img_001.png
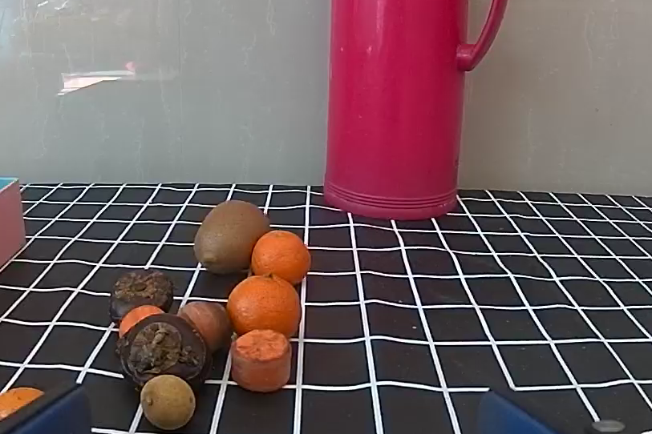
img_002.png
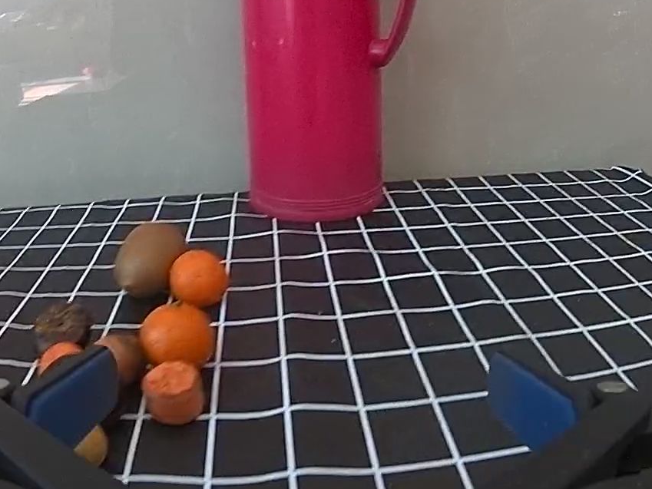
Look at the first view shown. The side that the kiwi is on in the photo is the left.
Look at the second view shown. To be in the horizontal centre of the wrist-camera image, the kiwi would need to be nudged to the right.
